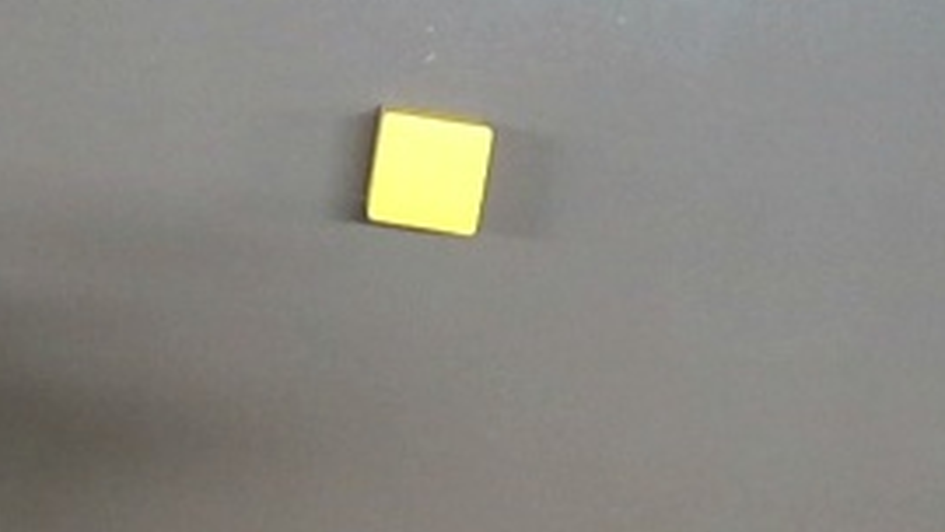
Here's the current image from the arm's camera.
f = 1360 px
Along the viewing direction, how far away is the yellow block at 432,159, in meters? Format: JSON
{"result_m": 0.613}
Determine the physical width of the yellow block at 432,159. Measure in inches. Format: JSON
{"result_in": 1.9}
